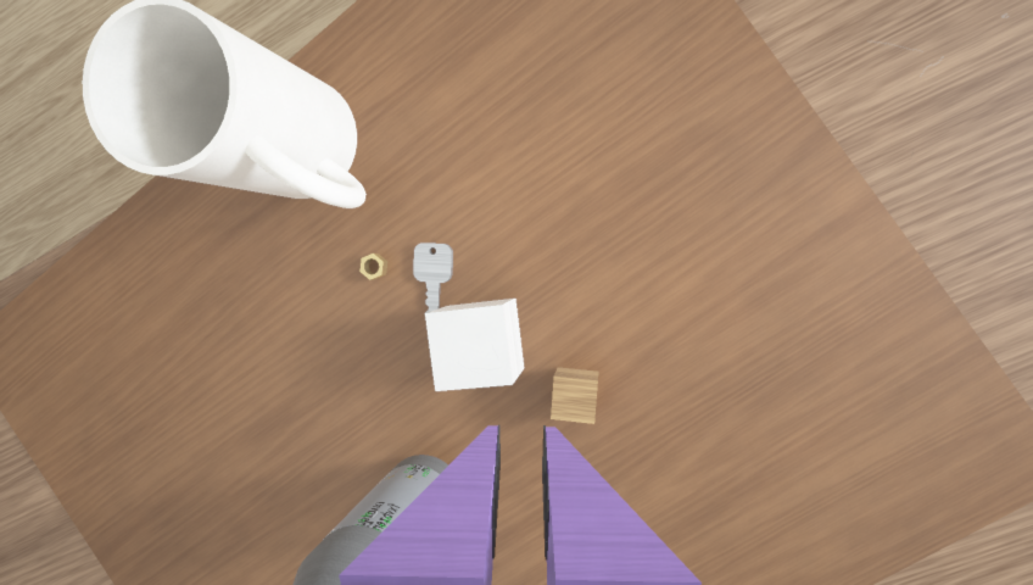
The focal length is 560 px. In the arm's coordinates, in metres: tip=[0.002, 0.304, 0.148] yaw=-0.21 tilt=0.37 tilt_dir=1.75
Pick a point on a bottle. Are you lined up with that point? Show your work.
Bottle: pixel (368, 519)
Spot straight below the gripper: (563, 353)
Offset right in the image ≈ -0.077 m
Offset up in the image ≈ -0.061 m
Image right, in the arm's axes = (cos(yaw), sin(yaw)) = (cos(-0.21), sin(-0.21)) = (0.978, -0.208)
Image up, in the arm's axes = (-sin(yaw), cos(yaw)) = (0.208, 0.978)
Move = offset right · image right + offset up · image up = -0.077 · (0.978, -0.208) + (-0.061) · (0.208, 0.978) = (-0.088, -0.044) m
New position = tip + move = (0.002, 0.304) + (-0.088, -0.044) = (-0.086, 0.260) m
Distance to move = √((-0.088)² + (-0.044)²) = 0.098 m
Lined up (within 0.02 m)? 0.098 ≥ 0.02, so no
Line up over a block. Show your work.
Block: pixel (574, 395)
Spot straight below the gripper: (563, 353)
Offset right in the image ≈ 0.008 m
Offset up in the image ≈ -0.018 m
Image right, in the arm's axes = (cos(yaw), sin(yaw)) = (cos(-0.21), sin(-0.21)) = (0.978, -0.208)
Image up, in the arm's axes = (-sin(yaw), cos(yaw)) = (0.208, 0.978)
Move = offset right · image right + offset up · image up = 0.008 · (0.978, -0.208) + (-0.018) · (0.208, 0.978) = (0.004, -0.019) m
New position = tip + move = (0.002, 0.304) + (0.004, -0.019) = (0.006, 0.285) m
Distance to move = √(0.004² + (-0.019)²) = 0.019 m
Lined up to begin with (within 0.02 m)? 0.019 < 0.02, so yes
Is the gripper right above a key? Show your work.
Key: pixel (433, 269)
Spot straight below the gripper: (563, 353)
Offset right in the image ≈ -0.072 m
Offset up in the image ≈ 0.044 m
Image right, in the arm's axes = (cos(yaw), sin(yaw)) = (cos(-0.21), sin(-0.21)) = (0.978, -0.208)
Image up, in the arm's axes = (-sin(yaw), cos(yaw)) = (0.208, 0.978)
Move = offset right · image right + offset up · image up = -0.072 · (0.978, -0.208) + 0.044 · (0.208, 0.978) = (-0.061, 0.058) m
New position = tip + move = (0.002, 0.304) + (-0.061, 0.058) = (-0.059, 0.362) m
Distance to move = √((-0.061)² + 0.058²) = 0.084 m
Lined up (within 0.02 m)? 0.084 ≥ 0.02, so no
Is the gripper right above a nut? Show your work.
Nut: pixel (367, 269)
Spot straight below the gripper: (563, 353)
Offset right in the image ≈ -0.109 m
Offset up in the image ≈ 0.043 m
Image right, in the arm's axes = (cos(yaw), sin(yaw)) = (cos(-0.21), sin(-0.21)) = (0.978, -0.208)
Image up, in the arm's axes = (-sin(yaw), cos(yaw)) = (0.208, 0.978)
Move = offset right · image right + offset up · image up = -0.109 · (0.978, -0.208) + 0.043 · (0.208, 0.978) = (-0.098, 0.065) m
New position = tip + move = (0.002, 0.304) + (-0.098, 0.065) = (-0.096, 0.369) m
Distance to move = √((-0.098)² + 0.065²) = 0.118 m
Lined up (within 0.02 m)? 0.118 ≥ 0.02, so no
